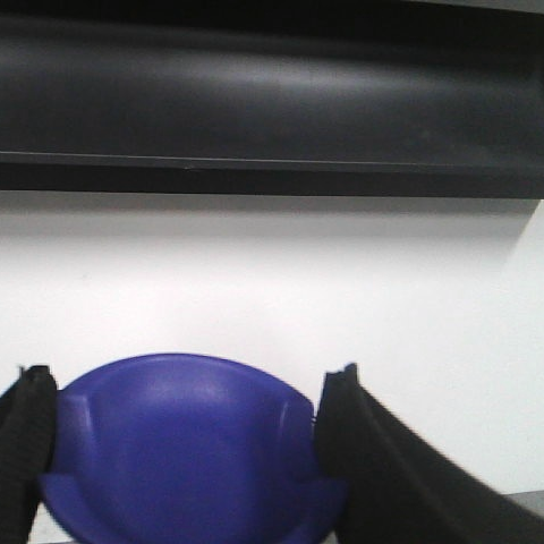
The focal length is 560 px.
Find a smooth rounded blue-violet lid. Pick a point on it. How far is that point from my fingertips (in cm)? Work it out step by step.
Where the fingertips would meet: pixel (190, 408), depth: about 11.6 cm
Smooth rounded blue-violet lid: pixel (183, 448), depth: about 11.8 cm
Forward = object depth - fingertip depth = 11.8 - 11.6 = 0.2 cm
Right of the fingertips: about -0.2 cm
Down from the fingertips: about 0.9 cm
Straight-line distance = sqrt(forward^2 + right^2 + down^2) = sqrt(0.2^2 + (-0.2)^2 + 0.9^2) = 0.9 cm
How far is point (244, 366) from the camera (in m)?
0.131
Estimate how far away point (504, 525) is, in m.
0.067
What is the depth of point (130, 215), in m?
0.403
